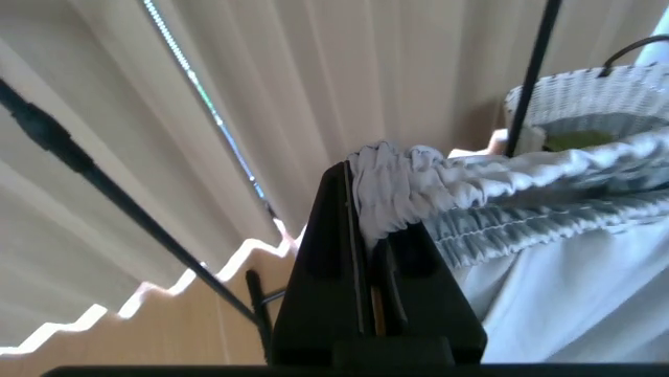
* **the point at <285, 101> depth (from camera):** 798 mm.
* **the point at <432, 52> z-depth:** 833 mm.
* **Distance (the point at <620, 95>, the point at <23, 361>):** 1846 mm.
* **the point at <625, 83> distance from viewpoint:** 755 mm.
